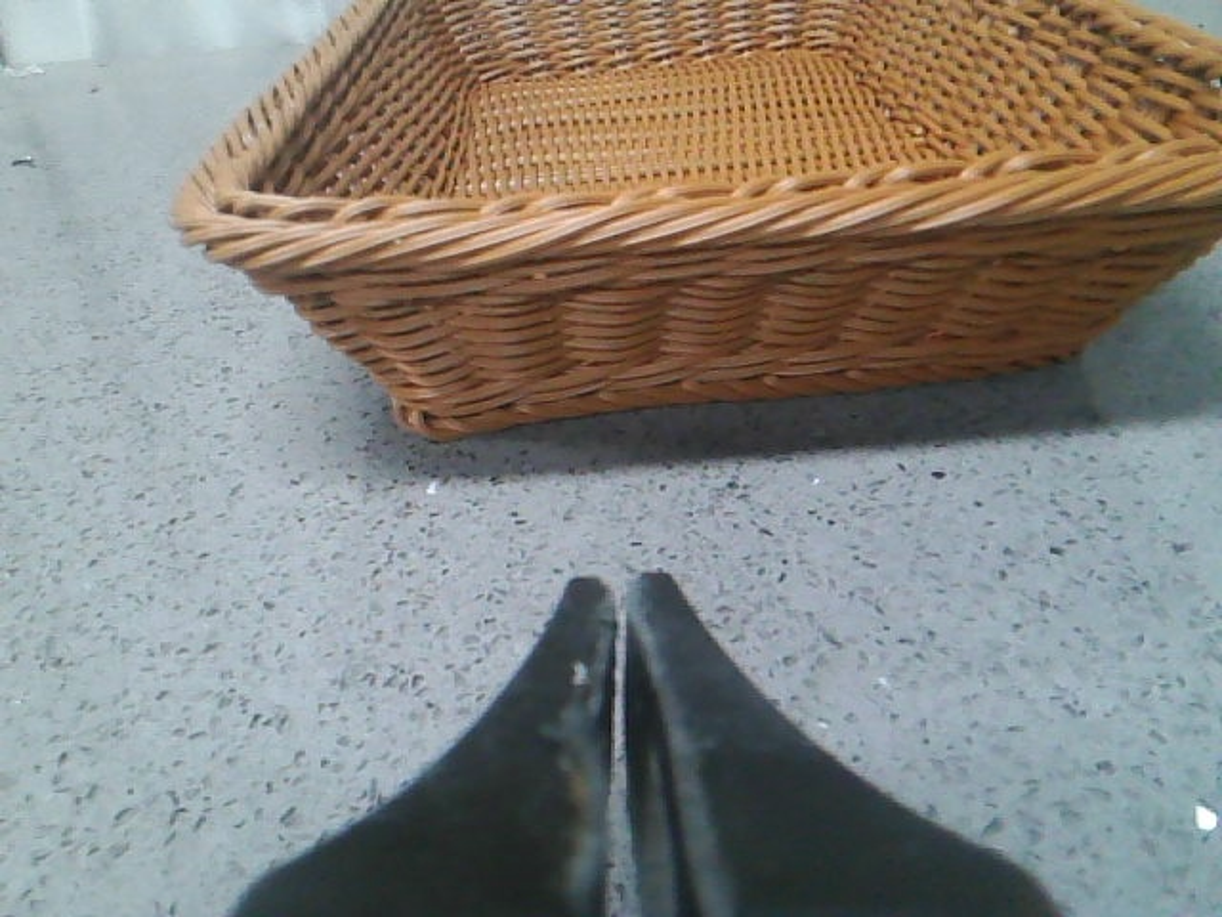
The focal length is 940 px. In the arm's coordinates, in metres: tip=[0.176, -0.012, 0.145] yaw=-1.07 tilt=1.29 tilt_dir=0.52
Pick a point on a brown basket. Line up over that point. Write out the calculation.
Brown basket: at (545, 209)
Going straight down, the gripper lands at: (617, 871)
Offset right in the picture ~ -0.012 m
Offset up in the picture ~ 0.091 m
Picture right, in the arm's axes = (cos(yaw), sin(yaw)) = (cos(-1.07), sin(-1.07)) = (0.480, -0.877)
Picture up, in the arm's axes = (-sin(yaw), cos(yaw)) = (0.877, 0.480)
Move = offset right * picture right + offset up * picture up = -0.012 * (0.480, -0.877) + 0.091 * (0.877, 0.480) = (0.074, 0.054) m
New position = tip + move = (0.176, -0.012) + (0.074, 0.054) = (0.250, 0.042) m
Length of the move = sqrt(0.074**2 + 0.054**2) = 0.092 m
Lined up already (within 0.02 m)? 0.092 >= 0.02, so no
